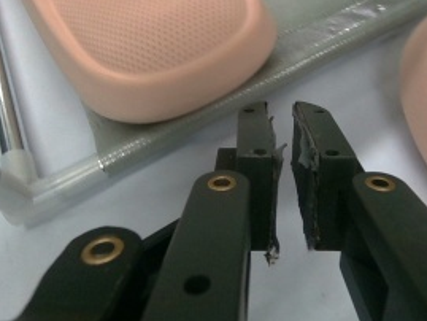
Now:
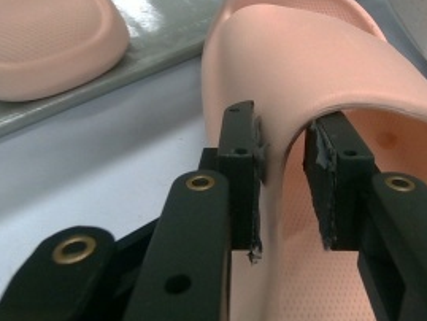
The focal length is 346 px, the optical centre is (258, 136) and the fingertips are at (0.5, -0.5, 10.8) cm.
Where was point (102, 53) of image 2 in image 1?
[248, 52]
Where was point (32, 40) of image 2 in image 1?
[164, 40]
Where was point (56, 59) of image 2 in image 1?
[196, 66]
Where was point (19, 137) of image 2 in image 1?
[147, 168]
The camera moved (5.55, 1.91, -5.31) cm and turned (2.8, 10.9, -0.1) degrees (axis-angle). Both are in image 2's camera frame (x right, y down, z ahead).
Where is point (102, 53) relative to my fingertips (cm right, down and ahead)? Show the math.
Same point in image 1: (248, 52)
Lens distortion: small
Corrected for the turn = (248, 52) rotated by (-2.8, -10.9, 0.1) degrees = (182, 68)
Shift in x = 182 - 102 = 80 px
Pixels from centre = 182 - 258 = -76 px
Depth = (focal length × move right - pixels from centre × move ahead) / shift = (346 × 5.55 - (-76) × (-5.31)) / 80 = (1920.3 - 403.56) / 80 = 1516.74 / 80 = 19.0 cm
Right of the camera = (x - centre x) × depth / focal length = (102 - 258) × 19.0 / 346 = -8.6 cm
Down from the camera = (y - centre y) × depth / focal length = (53 - 136) × 19.0 / 346 = -4.6 cm
From the fingertips = (right, down, depth) - fingertips = (-8.6, -4.6, 19.0) - (0.5, -0.5, 10.8) = (-9.1, -4.1, 8.2) cm
Between the fingers? no
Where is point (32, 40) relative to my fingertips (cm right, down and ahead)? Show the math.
Same point in image 1: (164, 40)
Lens distortion: small
Corrected for the turn = (164, 40) rotated by (-2.8, -10.9, 0.1) degrees = (90, 51)
Shift in x = 90 - 32 = 58 px
Pixels from centre = 90 - 258 = -168 px
Depth = (focal length × move right - pixels from centre × move ahead) / shift = (346 × 5.55 - (-168) × (-5.31)) / 58 = (1920.3 - 892.08) / 58 = 1028.22 / 58 = 17.7 cm
Right of the camera ≈ -11.7 cm
Down from the camera ≈ -5.0 cm
From the fingertips = (right, down, depth) - fingertips = (-11.7, -5.0, 17.7) - (0.5, -0.5, 10.8) = (-12.2, -4.5, 6.9) cm
Between the fingers? no
